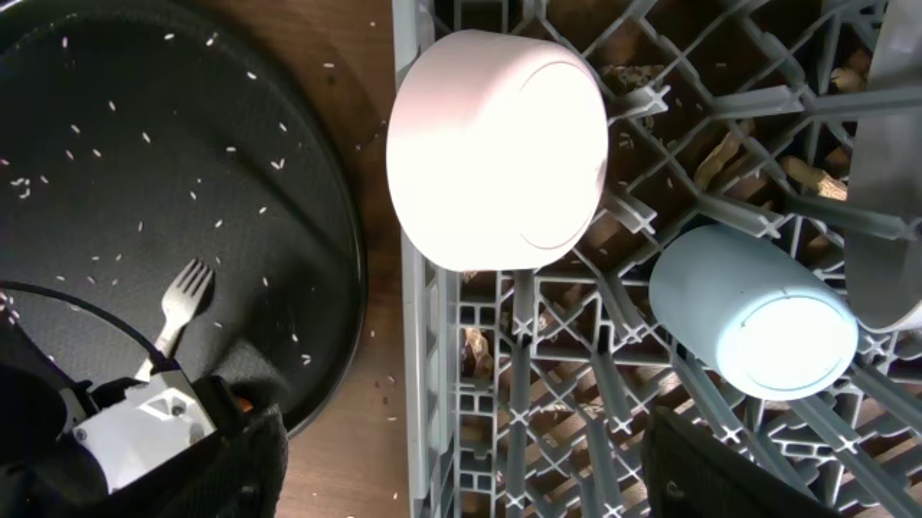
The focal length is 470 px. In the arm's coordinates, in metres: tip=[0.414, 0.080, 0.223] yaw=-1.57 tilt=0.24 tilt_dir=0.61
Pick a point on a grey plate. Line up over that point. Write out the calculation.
Grey plate: pixel (883, 144)
Going straight down, the gripper lands at: (496, 269)
Gap right in the image ≈ 0.183 m
Gap up in the image ≈ 0.060 m
Image right, in the arm's axes = (cos(yaw), sin(yaw)) = (cos(-1.57), sin(-1.57)) = (0.001, -1.000)
Image up, in the arm's axes = (-sin(yaw), cos(yaw)) = (1.000, 0.001)
Move = gap right × image right + gap up × image up = 0.183 × (0.001, -1.000) + 0.060 × (1.000, 0.001) = (0.060, -0.183) m
Goal = tip + move = (0.414, 0.080) + (0.060, -0.183) = (0.474, -0.103) m
Length of the move = √(0.060² + (-0.183)²) = 0.193 m
Lined up to begin with (within 0.02 m)? 0.193 ≥ 0.02, so no
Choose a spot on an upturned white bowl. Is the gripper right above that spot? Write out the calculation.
Upturned white bowl: pixel (497, 137)
Going straight down, the gripper lands at: (496, 269)
Gap right in the image ≈ 0.001 m
Gap up in the image ≈ 0.060 m
Image right, in the arm's axes = (cos(yaw), sin(yaw)) = (cos(-1.57), sin(-1.57)) = (0.001, -1.000)
Image up, in the arm's axes = (-sin(yaw), cos(yaw)) = (1.000, 0.001)
Move = gap right × image right + gap up × image up = 0.001 × (0.001, -1.000) + 0.060 × (1.000, 0.001) = (0.060, -0.001) m
Goal = tip + move = (0.414, 0.080) + (0.060, -0.001) = (0.474, 0.079) m
Length of the move = √(0.060² + (-0.001)²) = 0.060 m
Lined up (within 0.02 m)? 0.060 ≥ 0.02, so no
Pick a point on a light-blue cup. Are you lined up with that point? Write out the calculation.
Light-blue cup: pixel (757, 317)
Going straight down, the gripper lands at: (496, 269)
Gap right in the image ≈ 0.112 m
Gap up in the image ≈ -0.013 m
Image right, in the arm's axes = (cos(yaw), sin(yaw)) = (cos(-1.57), sin(-1.57)) = (0.001, -1.000)
Image up, in the arm's axes = (-sin(yaw), cos(yaw)) = (1.000, 0.001)
Move = gap right × image right + gap up × image up = 0.112 × (0.001, -1.000) + (-0.013) × (1.000, 0.001) = (-0.013, -0.112) m
Goal = tip + move = (0.414, 0.080) + (-0.013, -0.112) = (0.401, -0.032) m
Length of the move = √((-0.013)² + (-0.112)²) = 0.113 m
Lined up (within 0.02 m)? 0.113 ≥ 0.02, so no
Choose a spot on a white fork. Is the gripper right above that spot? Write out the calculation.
White fork: pixel (180, 301)
Going straight down, the gripper lands at: (496, 269)
Gap right in the image ≈ -0.244 m
Gap up in the image ≈ -0.059 m
Image right, in the arm's axes = (cos(yaw), sin(yaw)) = (cos(-1.57), sin(-1.57)) = (0.001, -1.000)
Image up, in the arm's axes = (-sin(yaw), cos(yaw)) = (1.000, 0.001)
Move = gap right × image right + gap up × image up = -0.244 × (0.001, -1.000) + (-0.059) × (1.000, 0.001) = (-0.059, 0.244) m
Goal = tip + move = (0.414, 0.080) + (-0.059, 0.244) = (0.355, 0.324) m
Length of the move = √((-0.059)² + 0.244²) = 0.251 m
Lined up (within 0.02 m)? 0.251 ≥ 0.02, so no
